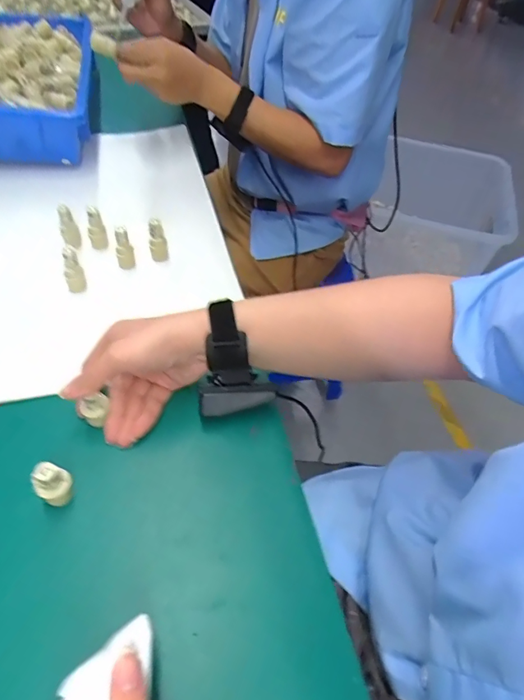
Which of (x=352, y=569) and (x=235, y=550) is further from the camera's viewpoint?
(x=352, y=569)

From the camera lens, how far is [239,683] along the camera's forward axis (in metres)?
0.290

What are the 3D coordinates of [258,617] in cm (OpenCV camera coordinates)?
(-0.3, 18.9, 31.5)

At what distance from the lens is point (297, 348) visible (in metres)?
0.364

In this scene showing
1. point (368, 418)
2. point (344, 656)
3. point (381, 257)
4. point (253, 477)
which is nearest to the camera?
point (344, 656)

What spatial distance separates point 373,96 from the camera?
2.149ft

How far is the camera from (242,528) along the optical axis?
1.153ft

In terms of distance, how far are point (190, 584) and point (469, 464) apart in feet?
1.007

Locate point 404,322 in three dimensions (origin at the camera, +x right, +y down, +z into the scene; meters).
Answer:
(0.111, -0.021, 0.346)

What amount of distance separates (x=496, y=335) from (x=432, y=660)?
0.211m

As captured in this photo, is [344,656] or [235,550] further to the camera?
[235,550]

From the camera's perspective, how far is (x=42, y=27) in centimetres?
78.9

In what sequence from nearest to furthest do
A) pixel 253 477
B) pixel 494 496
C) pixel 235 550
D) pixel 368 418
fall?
pixel 494 496, pixel 235 550, pixel 253 477, pixel 368 418

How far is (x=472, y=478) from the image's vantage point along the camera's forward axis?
0.447m

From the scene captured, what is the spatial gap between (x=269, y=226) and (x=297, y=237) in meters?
0.056

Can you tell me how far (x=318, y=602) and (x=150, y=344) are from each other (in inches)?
9.15

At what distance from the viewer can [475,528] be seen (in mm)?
256

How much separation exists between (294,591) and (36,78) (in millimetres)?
730

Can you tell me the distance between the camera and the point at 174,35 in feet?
2.433

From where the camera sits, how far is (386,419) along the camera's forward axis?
2.808 ft

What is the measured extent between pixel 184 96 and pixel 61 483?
0.539m

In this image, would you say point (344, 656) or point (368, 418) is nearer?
point (344, 656)

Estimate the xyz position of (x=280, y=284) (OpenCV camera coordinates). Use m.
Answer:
(0.035, -0.123, 0.837)
